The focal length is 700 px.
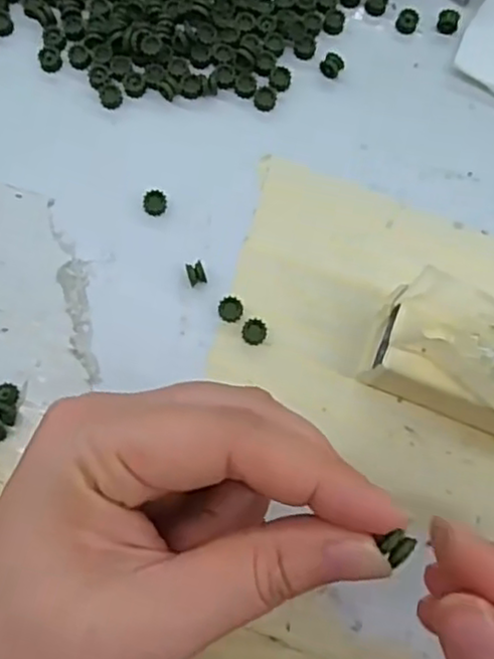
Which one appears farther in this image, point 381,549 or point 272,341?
point 272,341

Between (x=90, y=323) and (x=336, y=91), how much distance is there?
0.13 m

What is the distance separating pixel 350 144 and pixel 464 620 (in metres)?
0.18

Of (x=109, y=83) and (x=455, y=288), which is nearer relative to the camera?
(x=455, y=288)

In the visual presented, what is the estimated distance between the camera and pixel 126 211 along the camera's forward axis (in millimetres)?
260

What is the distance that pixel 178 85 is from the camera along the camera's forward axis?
0.869 ft

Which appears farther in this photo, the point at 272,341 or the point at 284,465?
the point at 272,341

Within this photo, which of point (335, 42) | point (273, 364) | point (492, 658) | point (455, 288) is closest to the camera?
point (492, 658)

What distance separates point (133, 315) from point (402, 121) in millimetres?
130

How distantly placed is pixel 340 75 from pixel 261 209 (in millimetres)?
65

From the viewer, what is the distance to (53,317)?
0.25 meters

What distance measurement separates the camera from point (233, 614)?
0.17 m

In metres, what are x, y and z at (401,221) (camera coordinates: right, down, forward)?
(0.059, -0.041, 0.265)

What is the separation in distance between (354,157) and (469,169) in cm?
4.5

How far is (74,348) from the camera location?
247 millimetres

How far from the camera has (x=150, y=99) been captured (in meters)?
0.27

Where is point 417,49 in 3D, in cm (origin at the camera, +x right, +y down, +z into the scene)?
(6.9, -11.3, 28.0)

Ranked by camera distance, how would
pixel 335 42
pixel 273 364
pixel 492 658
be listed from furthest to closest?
pixel 335 42
pixel 273 364
pixel 492 658

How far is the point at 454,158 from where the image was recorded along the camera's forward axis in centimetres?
27.1

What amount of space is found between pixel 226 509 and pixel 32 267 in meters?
0.12

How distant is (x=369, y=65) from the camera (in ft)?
0.91

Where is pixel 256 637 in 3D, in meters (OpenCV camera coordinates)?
(0.003, 0.100, 0.230)

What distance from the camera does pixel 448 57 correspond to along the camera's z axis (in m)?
0.28
